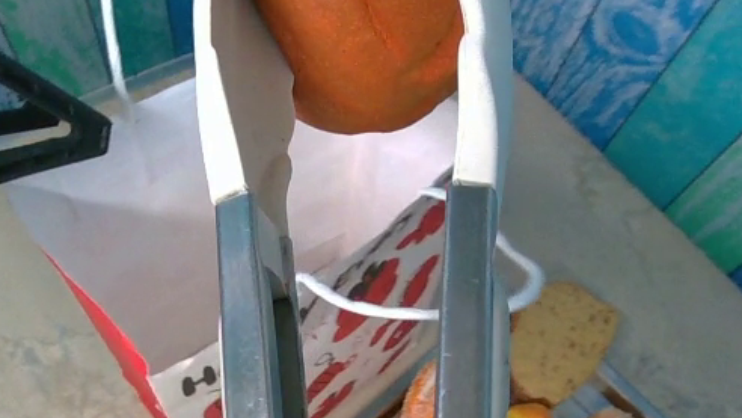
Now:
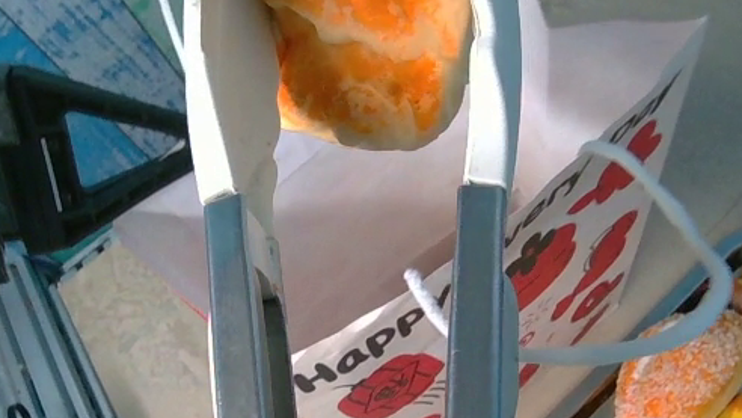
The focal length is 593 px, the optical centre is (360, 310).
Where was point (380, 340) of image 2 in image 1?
hidden
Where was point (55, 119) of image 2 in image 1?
moved
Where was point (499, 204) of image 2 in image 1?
moved
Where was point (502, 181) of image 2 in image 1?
moved
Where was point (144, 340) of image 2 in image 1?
out of view
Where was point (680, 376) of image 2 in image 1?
hidden
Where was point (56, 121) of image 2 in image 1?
moved
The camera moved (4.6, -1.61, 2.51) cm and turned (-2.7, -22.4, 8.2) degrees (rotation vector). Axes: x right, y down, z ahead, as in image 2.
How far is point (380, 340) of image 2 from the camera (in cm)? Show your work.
Same point in image 1: hidden, so can't triangulate
Estimated depth ≈ 22.4 cm
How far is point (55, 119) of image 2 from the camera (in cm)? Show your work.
Same point in image 1: it moved, so can't triangulate
Estimated depth ≈ 21.6 cm
